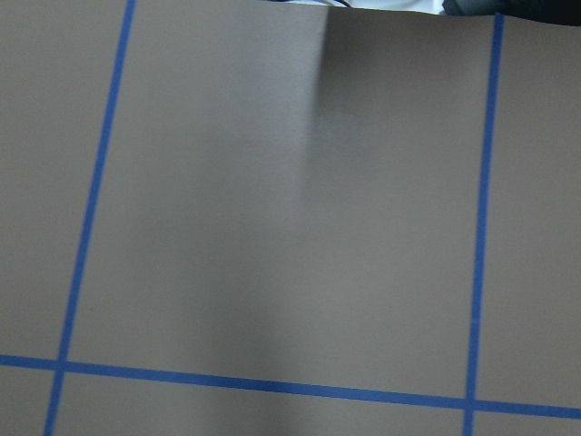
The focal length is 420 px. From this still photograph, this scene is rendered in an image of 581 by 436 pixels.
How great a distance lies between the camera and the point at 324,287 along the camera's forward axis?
1.391 feet

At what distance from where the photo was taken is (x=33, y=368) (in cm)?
41.2

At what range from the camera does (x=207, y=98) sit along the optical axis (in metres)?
0.45

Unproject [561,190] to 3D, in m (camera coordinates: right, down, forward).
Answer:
(0.284, -0.028, 0.438)

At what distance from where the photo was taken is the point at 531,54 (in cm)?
45.7

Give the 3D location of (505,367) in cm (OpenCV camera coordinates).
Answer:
(21.3, 15.0, 41.5)

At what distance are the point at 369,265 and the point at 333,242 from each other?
1.71 inches

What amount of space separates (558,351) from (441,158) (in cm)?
22.6

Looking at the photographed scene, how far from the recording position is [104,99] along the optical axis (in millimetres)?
448

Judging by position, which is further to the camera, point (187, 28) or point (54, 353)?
point (187, 28)

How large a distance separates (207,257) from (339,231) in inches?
5.41

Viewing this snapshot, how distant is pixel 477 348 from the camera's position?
417 millimetres

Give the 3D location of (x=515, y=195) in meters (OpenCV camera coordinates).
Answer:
(0.235, -0.022, 0.437)

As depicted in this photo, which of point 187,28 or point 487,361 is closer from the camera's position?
point 487,361

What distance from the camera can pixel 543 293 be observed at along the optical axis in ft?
1.39

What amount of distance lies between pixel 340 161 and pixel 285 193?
0.07 metres

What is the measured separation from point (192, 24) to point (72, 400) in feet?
1.34

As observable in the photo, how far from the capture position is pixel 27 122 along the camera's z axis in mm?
444

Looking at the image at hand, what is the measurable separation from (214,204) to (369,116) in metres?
0.19

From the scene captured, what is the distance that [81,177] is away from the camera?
0.44 metres

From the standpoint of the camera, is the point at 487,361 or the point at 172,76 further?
the point at 172,76
